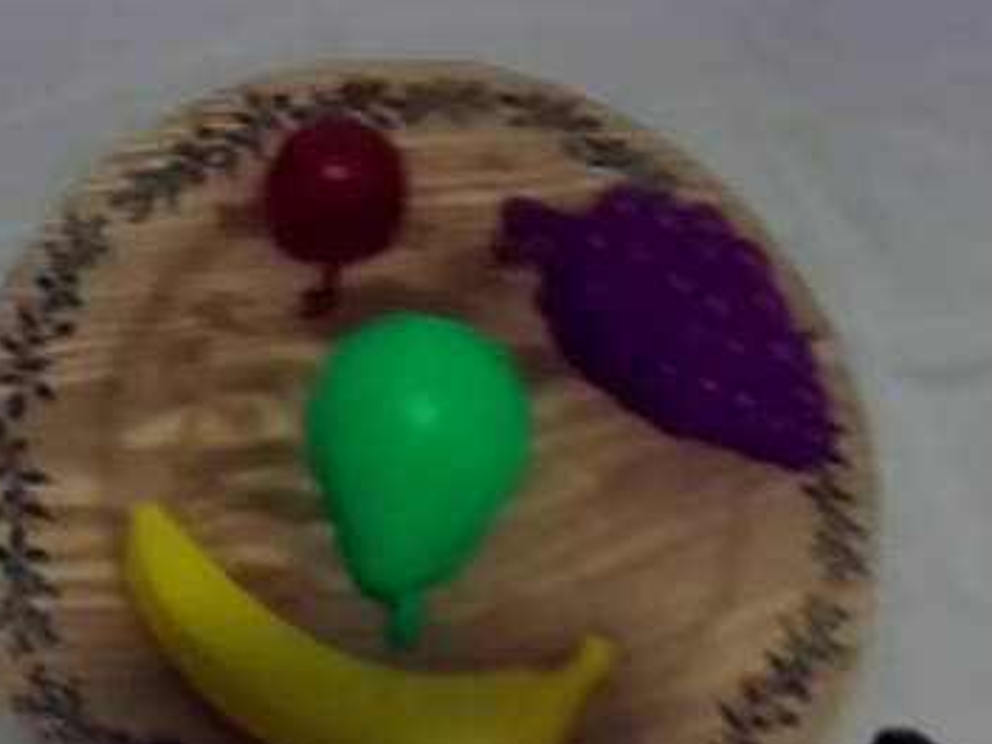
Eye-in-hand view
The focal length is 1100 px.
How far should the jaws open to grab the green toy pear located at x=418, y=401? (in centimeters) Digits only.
6.1
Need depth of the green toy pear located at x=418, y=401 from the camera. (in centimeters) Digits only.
29.3
